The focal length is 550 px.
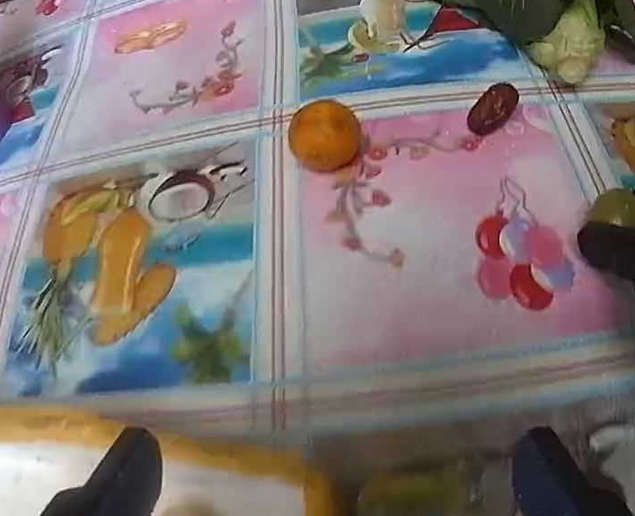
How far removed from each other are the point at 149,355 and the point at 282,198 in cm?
9.0

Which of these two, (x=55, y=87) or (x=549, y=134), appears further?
(x=55, y=87)

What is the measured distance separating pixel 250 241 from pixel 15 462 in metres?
0.138

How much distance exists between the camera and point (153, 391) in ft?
0.676

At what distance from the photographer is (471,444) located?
0.573 feet

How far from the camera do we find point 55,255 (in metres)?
0.255

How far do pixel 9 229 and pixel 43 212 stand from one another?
2.4 centimetres

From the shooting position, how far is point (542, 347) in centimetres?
18.8

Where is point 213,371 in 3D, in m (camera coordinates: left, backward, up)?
(0.040, -0.207, -0.043)

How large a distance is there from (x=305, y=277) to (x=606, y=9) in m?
0.204

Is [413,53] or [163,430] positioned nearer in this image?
[163,430]

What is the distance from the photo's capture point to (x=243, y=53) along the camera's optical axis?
0.315 meters

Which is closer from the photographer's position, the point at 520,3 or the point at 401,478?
the point at 401,478

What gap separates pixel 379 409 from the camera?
18.7 cm

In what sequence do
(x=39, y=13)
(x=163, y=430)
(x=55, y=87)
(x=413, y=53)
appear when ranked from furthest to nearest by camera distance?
(x=39, y=13)
(x=55, y=87)
(x=413, y=53)
(x=163, y=430)

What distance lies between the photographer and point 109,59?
34.0cm

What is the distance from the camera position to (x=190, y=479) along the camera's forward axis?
0.178 m

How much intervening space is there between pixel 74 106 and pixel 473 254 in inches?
10.27

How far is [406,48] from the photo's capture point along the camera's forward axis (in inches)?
11.51

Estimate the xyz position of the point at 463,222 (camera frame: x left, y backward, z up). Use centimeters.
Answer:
(-6.1, -22.4, 1.5)

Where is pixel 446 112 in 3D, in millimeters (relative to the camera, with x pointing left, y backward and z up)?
(-63, -259, 72)

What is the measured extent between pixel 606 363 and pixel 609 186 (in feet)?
0.281

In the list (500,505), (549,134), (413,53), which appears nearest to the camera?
(500,505)
